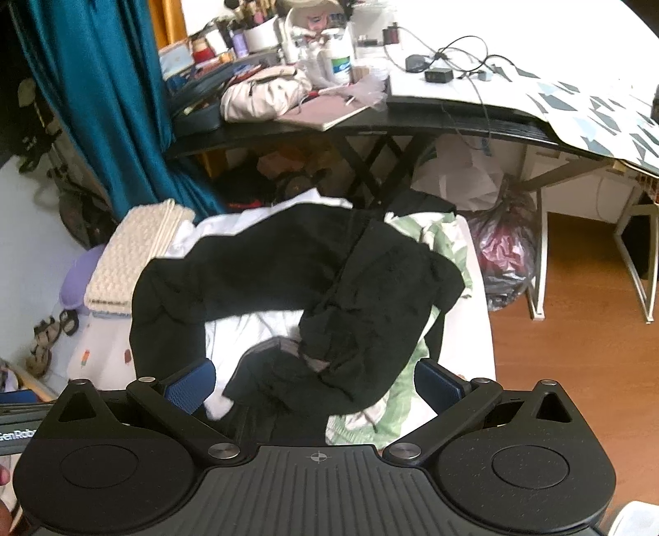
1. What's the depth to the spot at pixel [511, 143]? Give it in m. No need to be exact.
roughly 0.93 m
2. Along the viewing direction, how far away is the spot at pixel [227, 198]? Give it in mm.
roughly 1045 mm
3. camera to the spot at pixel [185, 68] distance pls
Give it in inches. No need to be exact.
roughly 28 in
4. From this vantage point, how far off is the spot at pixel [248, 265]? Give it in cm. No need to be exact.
roughly 60 cm
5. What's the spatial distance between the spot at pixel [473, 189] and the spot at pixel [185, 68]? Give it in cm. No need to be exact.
roughly 101 cm
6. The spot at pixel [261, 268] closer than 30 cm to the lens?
no
